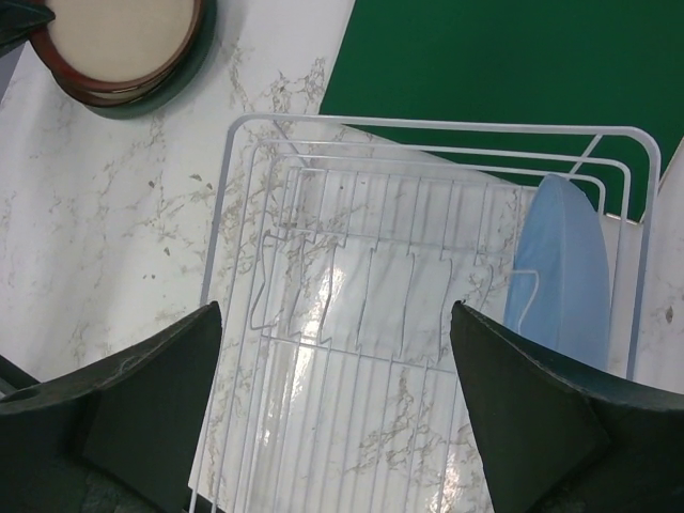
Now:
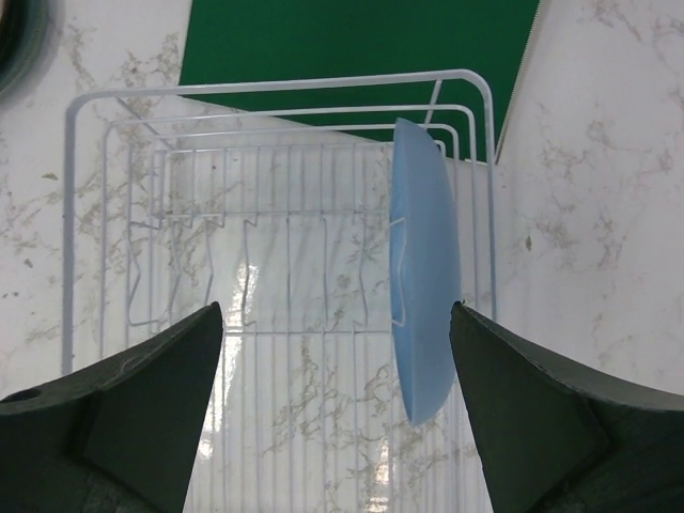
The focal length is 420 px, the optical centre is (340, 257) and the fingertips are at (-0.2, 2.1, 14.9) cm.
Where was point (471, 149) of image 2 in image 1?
[623, 207]
